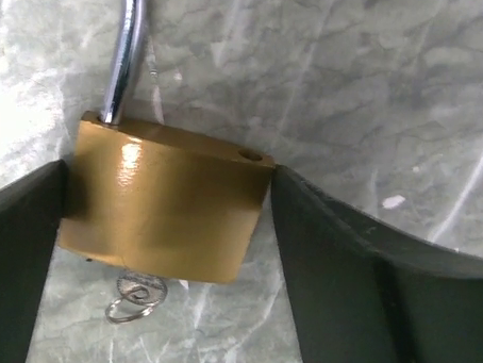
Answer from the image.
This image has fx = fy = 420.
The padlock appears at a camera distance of 13 cm.
